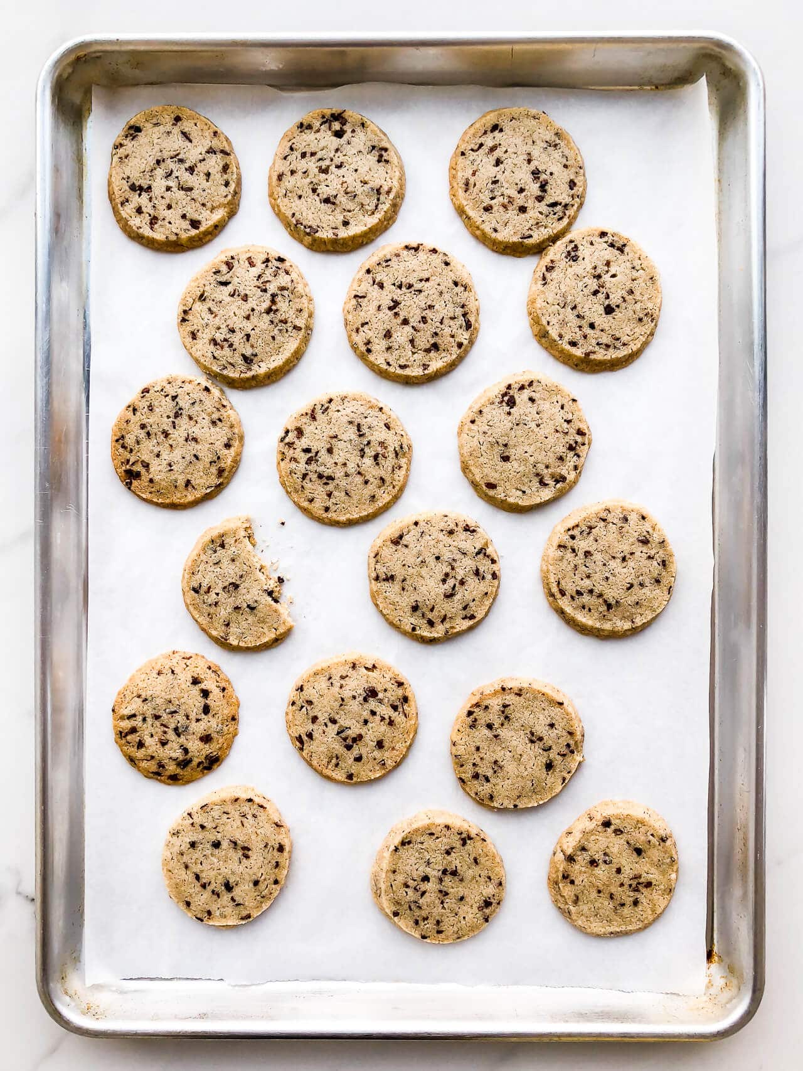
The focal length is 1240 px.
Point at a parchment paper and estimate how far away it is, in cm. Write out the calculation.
Pixel: (335, 590)
Endpoints: (354, 975), (477, 89)
Apparent size = √((477 - 354)² + (975 - 89)²) = 894 px
Physical size ≈ 40.8 cm
Depth = focal length × physical size / apparent size = 1240 × 40.8 / 894 = 56.6 cm
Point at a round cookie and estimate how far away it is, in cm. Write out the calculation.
Pixel: (516, 180)
Endpoints: (503, 108), (530, 253)
Apparent size = √((530 - 503)² + (253 - 108)²) = 147 px
Physical size ≈ 6.6 cm
Depth = focal length × physical size / apparent size = 1240 × 6.6 / 147 = 55.7 cm
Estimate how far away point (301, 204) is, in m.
0.562
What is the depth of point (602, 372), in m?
0.566
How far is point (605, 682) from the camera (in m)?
0.565
